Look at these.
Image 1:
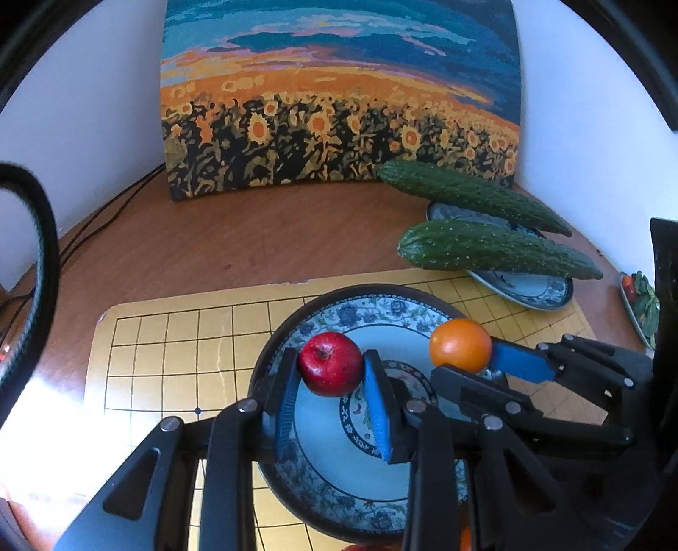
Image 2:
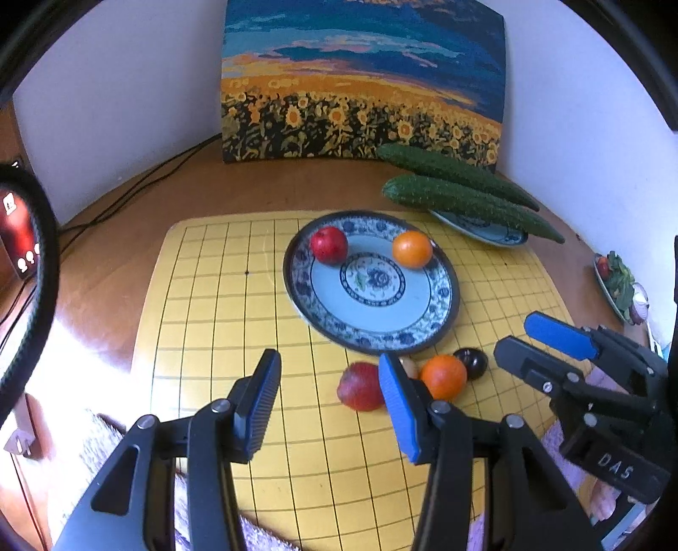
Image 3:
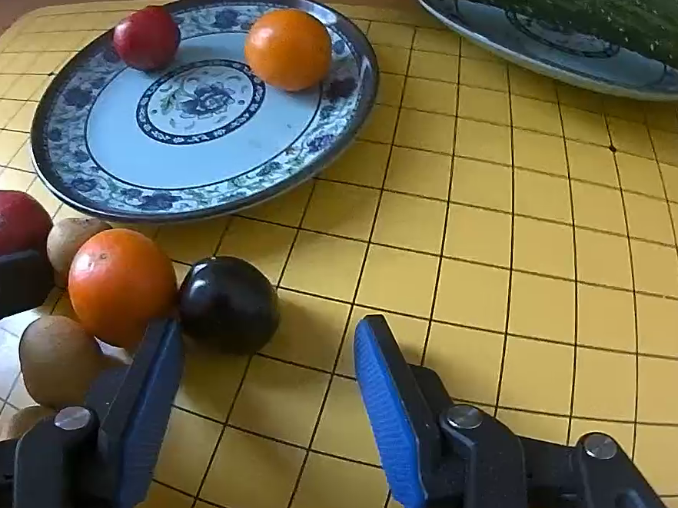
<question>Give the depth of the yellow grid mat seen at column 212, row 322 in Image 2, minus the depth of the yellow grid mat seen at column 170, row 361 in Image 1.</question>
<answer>0.047 metres</answer>
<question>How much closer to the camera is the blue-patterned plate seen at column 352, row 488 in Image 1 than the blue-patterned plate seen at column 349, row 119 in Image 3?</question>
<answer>0.067 metres</answer>
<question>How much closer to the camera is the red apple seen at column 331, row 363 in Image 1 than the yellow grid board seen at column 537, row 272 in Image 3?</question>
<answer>0.027 metres</answer>
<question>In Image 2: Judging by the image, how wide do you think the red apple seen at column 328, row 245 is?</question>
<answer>0.031 metres</answer>
